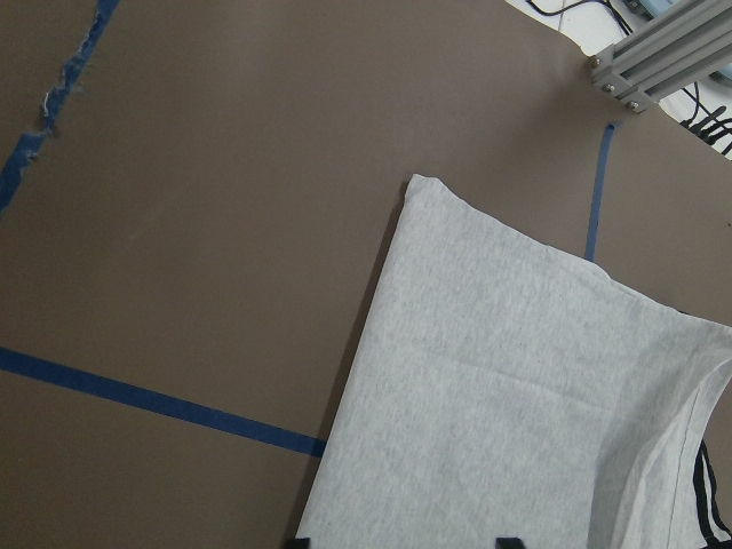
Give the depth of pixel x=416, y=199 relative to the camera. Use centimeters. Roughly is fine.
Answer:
38 centimeters
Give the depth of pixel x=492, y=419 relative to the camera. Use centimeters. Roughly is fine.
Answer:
38 centimeters
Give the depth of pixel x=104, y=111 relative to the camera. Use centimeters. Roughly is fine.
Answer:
30 centimeters
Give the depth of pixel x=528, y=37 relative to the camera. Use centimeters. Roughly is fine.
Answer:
47 centimeters
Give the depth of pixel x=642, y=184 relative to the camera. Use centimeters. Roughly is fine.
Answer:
50 centimeters
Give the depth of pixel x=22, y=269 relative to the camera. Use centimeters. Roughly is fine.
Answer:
27 centimeters
